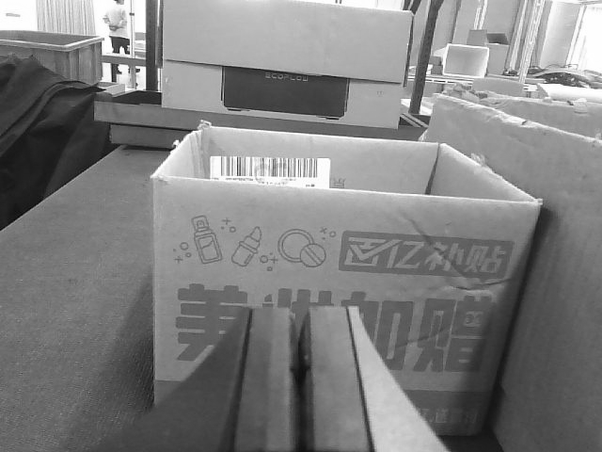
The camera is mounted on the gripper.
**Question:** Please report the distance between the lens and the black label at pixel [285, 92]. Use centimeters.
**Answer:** 90.7 centimeters

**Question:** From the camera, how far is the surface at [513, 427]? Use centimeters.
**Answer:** 26.8 centimeters

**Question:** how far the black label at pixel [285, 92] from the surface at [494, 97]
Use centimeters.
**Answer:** 51.3 centimeters

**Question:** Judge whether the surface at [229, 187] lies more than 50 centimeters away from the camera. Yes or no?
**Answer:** No

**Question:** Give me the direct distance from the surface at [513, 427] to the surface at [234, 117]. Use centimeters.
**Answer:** 73.3 centimeters

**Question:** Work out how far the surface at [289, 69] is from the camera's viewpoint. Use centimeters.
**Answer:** 89.4 centimeters

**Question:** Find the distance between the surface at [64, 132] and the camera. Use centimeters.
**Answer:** 99.3 centimeters

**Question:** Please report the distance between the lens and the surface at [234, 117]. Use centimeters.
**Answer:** 89.5 centimeters

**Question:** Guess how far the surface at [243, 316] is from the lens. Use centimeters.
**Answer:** 9.7 centimeters

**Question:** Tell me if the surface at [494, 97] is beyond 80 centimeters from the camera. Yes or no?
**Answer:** No

